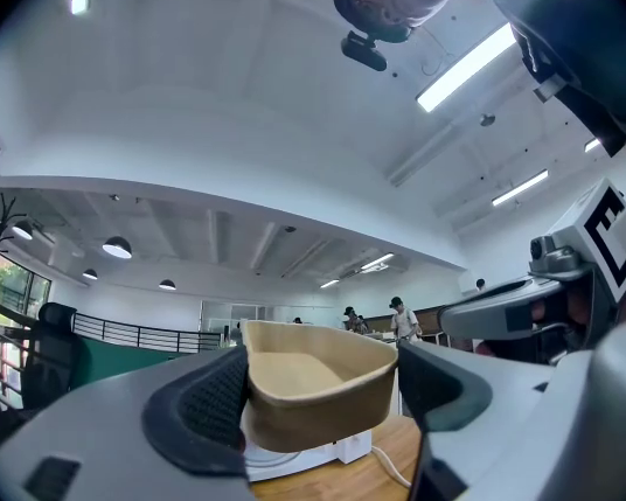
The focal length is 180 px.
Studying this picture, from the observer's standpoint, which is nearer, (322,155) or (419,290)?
(322,155)

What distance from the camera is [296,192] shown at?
170.9 cm

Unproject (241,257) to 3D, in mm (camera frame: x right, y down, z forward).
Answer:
(-2441, 221, 5768)

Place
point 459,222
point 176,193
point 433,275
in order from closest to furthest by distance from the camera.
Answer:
point 176,193, point 459,222, point 433,275

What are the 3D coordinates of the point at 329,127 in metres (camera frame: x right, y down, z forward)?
(0.224, -1.753, 2.240)

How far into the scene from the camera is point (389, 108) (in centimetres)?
189.4

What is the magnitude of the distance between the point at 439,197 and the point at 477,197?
0.827m

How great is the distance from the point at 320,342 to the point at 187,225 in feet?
16.561

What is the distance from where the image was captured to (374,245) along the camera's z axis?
2.156 m

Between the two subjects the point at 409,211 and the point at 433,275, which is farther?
the point at 433,275

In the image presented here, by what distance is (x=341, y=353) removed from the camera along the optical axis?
5.06 inches

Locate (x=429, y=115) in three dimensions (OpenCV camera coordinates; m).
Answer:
(1.585, -1.933, 1.845)

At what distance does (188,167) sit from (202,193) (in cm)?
32.6

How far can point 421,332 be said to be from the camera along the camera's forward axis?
97.73 inches

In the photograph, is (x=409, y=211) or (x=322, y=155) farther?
(x=409, y=211)

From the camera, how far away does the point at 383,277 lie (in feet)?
19.547

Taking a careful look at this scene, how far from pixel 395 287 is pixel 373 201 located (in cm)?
411.9

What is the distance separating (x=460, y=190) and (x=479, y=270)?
198.0 centimetres

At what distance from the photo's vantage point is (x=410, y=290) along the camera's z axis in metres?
4.932

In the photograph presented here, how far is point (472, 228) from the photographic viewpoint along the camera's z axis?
3.547 meters

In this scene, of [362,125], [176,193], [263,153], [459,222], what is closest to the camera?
[176,193]

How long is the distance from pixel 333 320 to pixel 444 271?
4.213 m

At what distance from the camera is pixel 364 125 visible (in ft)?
7.112
